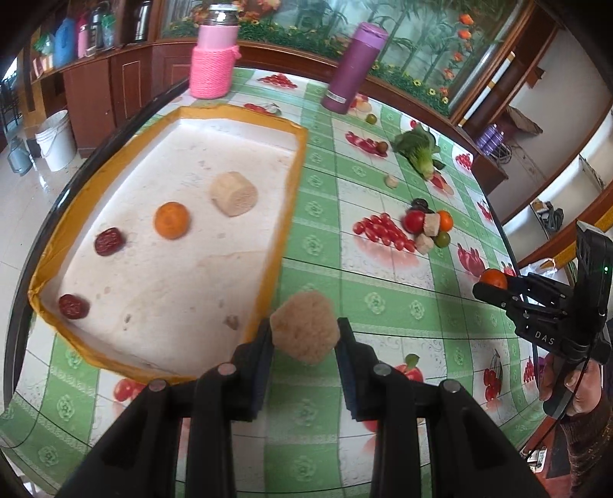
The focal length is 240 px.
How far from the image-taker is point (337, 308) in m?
0.205

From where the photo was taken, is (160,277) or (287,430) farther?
(160,277)

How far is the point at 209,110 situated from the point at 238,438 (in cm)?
35.0

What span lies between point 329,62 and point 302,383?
127.8 cm

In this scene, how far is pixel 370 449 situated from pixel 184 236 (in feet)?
0.810

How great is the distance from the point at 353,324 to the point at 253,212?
0.463 feet

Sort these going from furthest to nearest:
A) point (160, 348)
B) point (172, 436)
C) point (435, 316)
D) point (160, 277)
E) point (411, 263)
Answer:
point (411, 263) → point (435, 316) → point (160, 277) → point (160, 348) → point (172, 436)

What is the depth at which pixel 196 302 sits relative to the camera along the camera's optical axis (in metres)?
0.166

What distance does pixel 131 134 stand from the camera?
22.1 centimetres

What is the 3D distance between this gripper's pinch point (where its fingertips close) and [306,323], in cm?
3.3

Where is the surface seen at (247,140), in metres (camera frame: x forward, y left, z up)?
(0.275, 0.073, 0.163)

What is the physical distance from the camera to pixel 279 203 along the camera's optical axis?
238mm

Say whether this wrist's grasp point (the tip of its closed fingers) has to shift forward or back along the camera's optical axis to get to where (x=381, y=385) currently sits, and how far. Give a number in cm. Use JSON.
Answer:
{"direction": "back", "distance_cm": 6.2}

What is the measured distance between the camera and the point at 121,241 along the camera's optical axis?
0.516 ft

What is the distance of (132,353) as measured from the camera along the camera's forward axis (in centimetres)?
12.9

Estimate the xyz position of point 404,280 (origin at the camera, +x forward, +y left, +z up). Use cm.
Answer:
(24.8, -11.5, -1.9)

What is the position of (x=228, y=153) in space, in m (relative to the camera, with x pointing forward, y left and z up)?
(0.254, 0.091, 0.135)

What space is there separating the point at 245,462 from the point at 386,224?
29.0cm

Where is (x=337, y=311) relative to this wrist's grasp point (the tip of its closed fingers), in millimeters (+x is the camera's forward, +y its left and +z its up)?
(73, -31, -7)

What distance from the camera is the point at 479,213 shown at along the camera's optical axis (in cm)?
44.1

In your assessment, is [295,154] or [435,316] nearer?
[435,316]

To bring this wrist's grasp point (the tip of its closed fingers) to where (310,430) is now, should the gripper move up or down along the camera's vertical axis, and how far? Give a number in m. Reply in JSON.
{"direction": "down", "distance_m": 0.092}

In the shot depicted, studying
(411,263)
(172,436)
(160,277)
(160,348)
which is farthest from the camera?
(411,263)

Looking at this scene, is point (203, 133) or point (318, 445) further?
point (203, 133)

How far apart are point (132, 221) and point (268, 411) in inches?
7.95

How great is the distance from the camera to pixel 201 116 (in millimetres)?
248

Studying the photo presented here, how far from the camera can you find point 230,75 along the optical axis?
30.0 centimetres
